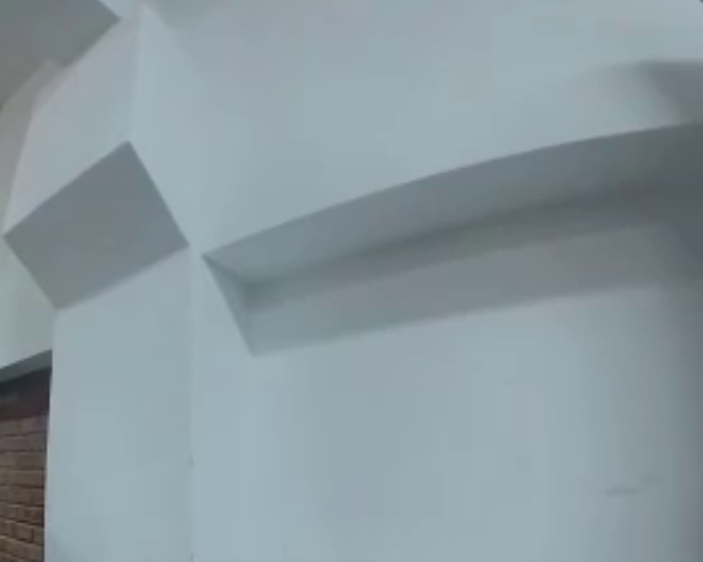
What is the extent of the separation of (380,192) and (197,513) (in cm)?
53.2

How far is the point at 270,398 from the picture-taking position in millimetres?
692

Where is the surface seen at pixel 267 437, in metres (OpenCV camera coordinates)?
(-0.138, 0.277, 0.660)

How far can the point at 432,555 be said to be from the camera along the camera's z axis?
1.714 feet

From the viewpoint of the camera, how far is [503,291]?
667mm

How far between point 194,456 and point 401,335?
38.6cm

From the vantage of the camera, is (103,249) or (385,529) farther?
(103,249)

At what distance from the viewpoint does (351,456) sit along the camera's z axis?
616mm

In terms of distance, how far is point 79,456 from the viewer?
538mm

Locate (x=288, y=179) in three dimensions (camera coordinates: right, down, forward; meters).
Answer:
(-0.096, -0.169, 0.667)

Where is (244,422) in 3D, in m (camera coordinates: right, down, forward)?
(-0.178, 0.243, 0.641)

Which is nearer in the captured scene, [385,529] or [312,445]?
[385,529]

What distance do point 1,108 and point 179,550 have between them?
99.06 inches

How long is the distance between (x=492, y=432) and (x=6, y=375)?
1.299 m

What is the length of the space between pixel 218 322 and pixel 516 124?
0.549 metres

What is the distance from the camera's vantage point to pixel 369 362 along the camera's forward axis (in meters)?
0.676

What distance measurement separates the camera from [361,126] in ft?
2.185

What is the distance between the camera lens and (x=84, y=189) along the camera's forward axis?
600 millimetres

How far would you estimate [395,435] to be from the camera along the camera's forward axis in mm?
614

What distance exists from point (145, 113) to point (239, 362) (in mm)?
481

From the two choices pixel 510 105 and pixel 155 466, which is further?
pixel 510 105
